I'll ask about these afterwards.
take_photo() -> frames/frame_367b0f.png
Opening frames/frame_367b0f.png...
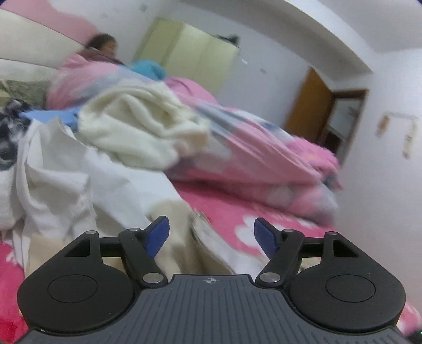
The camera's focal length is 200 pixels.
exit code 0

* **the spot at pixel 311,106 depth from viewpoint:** 225.6 cm
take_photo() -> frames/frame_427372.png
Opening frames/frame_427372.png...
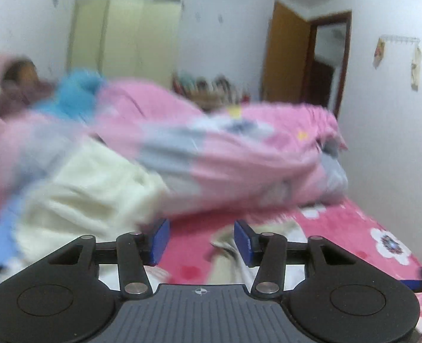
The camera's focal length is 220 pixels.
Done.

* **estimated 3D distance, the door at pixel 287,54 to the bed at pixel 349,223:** 201.7 cm
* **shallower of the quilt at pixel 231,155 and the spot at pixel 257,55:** The quilt at pixel 231,155
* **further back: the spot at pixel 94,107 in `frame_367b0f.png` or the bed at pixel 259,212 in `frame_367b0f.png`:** The bed at pixel 259,212 in `frame_367b0f.png`
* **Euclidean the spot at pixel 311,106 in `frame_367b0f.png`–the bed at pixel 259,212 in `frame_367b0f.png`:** 217.4 cm
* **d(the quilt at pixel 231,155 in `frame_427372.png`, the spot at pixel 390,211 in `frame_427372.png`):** 149.1 cm
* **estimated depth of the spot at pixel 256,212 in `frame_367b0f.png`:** 70.9 cm
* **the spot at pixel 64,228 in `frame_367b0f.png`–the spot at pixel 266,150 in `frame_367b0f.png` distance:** 60.0 cm
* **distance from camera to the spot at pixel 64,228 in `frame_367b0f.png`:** 19.4 cm
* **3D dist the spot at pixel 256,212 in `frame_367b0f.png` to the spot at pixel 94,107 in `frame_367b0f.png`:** 61.5 cm
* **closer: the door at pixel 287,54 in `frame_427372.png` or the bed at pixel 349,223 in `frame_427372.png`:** The bed
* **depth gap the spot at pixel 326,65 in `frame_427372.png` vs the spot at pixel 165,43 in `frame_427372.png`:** 39.1 cm
